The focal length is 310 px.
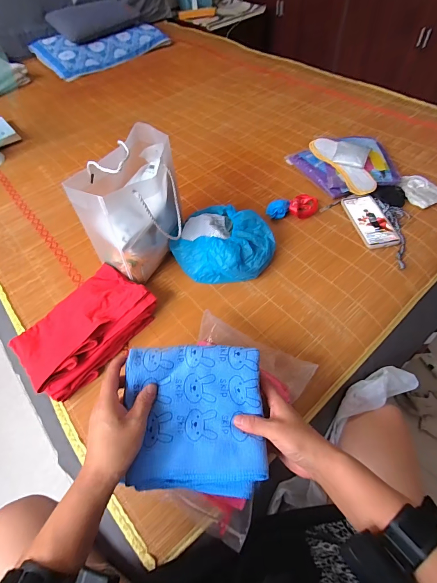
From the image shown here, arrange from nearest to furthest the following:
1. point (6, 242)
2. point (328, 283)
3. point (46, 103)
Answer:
point (328, 283) < point (6, 242) < point (46, 103)

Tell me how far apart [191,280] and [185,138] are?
2.042 feet

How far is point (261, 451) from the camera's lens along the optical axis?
379mm

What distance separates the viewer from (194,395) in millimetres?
418

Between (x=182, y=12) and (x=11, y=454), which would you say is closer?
(x=11, y=454)

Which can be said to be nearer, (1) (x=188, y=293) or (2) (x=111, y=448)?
(2) (x=111, y=448)

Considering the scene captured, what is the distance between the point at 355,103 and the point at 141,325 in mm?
1177

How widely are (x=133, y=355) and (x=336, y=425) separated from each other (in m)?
0.395

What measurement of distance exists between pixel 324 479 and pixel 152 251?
485 millimetres

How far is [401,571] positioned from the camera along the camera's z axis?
292mm

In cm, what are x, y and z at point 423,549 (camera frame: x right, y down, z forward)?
(19.1, 24.0, 29.2)

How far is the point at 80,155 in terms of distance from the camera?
1.052 m

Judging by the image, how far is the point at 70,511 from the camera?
30.9 cm

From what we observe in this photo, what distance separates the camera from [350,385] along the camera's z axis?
59.0 centimetres

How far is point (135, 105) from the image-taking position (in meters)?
1.291

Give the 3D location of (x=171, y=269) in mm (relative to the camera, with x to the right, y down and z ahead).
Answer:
(-105, -48, 706)

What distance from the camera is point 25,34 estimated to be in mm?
1513

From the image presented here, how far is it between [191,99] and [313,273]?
1012 mm

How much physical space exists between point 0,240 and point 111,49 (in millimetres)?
1289

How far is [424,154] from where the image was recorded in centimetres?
91.9

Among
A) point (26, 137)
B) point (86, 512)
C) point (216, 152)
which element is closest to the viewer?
point (86, 512)

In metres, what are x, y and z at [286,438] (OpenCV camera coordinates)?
(0.081, 0.174, 0.372)

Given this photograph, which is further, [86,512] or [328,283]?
[328,283]
